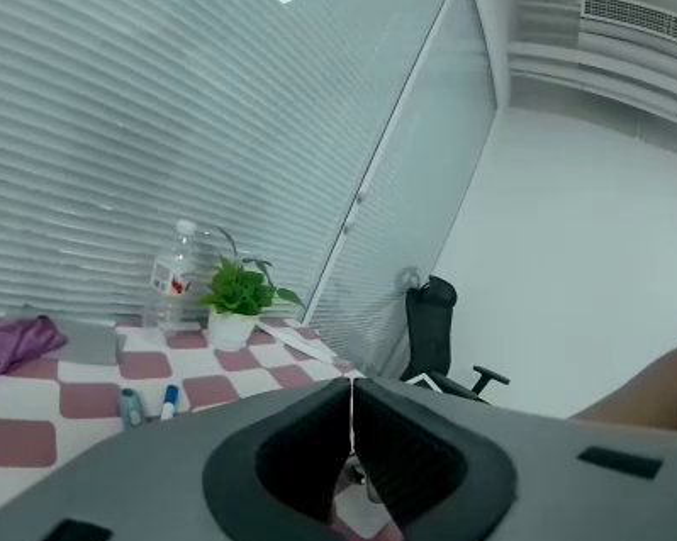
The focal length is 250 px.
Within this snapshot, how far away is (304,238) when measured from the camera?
72.8 centimetres

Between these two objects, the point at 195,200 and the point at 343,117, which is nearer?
the point at 195,200

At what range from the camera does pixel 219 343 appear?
1.593 ft

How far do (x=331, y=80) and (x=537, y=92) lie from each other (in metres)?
2.027

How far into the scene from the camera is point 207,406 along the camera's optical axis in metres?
0.347

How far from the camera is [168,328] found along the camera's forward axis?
0.427 m

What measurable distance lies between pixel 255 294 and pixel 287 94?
0.447m

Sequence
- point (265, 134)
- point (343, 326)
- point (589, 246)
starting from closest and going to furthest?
point (265, 134), point (343, 326), point (589, 246)

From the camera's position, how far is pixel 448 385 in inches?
42.14

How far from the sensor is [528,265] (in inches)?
56.68

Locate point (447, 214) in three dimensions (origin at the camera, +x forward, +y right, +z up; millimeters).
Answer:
(1507, 685, 351)

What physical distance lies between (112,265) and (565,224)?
7.093ft

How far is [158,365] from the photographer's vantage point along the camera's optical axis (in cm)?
37.1

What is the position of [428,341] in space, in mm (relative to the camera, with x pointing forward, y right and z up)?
(1479, 541, -438)

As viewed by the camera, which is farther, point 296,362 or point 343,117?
point 343,117

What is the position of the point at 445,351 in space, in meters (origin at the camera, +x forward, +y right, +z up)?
(1.561, 0.692, -0.540)

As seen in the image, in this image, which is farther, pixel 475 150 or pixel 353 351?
pixel 475 150

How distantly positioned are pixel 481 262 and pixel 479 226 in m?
0.248

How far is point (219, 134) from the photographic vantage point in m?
0.443

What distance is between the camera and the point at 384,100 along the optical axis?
0.708 metres

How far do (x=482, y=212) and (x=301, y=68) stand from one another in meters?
1.552

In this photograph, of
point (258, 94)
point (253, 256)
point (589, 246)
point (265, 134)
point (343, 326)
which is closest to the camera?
point (258, 94)

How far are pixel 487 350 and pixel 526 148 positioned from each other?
4.806 feet
